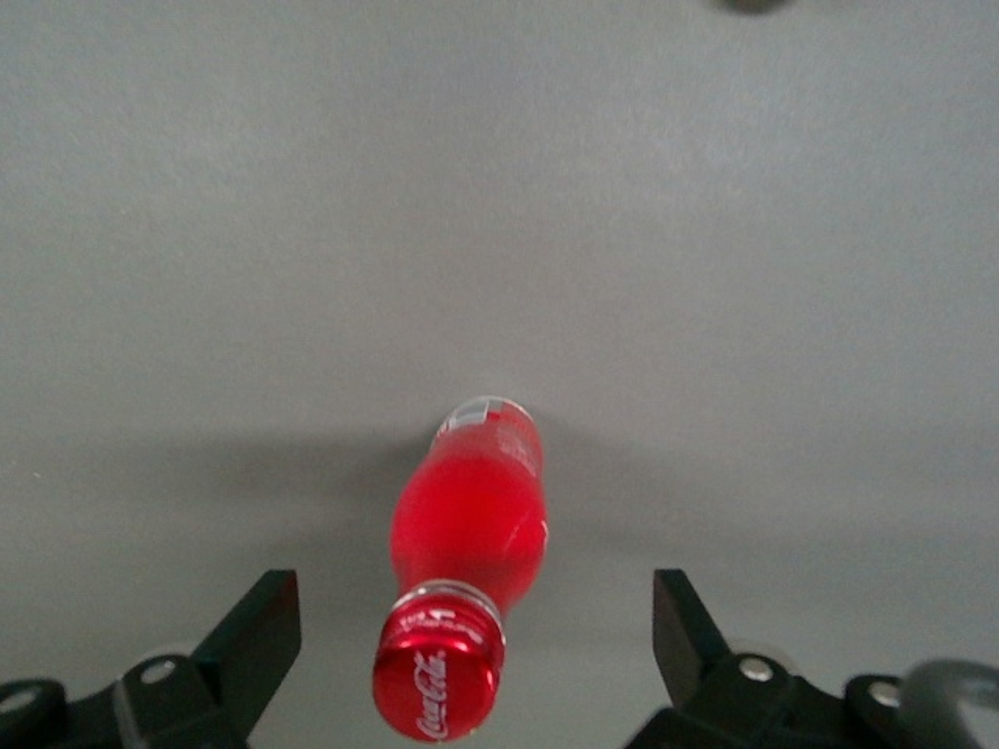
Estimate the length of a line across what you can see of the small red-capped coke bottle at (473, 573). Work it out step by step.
Actual span ≈ 4.2 cm
Endpoints: (390, 546), (525, 590)
Span in pixels = sqrt((525 - 390)^2 + (590 - 546)^2) = 142 px
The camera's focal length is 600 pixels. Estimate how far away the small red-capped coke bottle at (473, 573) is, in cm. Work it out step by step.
Depth = focal length * actual span / span in pixels = 600 * 4.2 / 142 = 17.7 cm
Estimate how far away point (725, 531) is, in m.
0.31
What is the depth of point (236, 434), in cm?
30.3
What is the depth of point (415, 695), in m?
0.14
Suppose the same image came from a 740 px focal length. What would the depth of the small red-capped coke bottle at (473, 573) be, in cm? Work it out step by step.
Depth = focal length * actual span / span in pixels = 740 * 4.2 / 142 = 21.9 cm
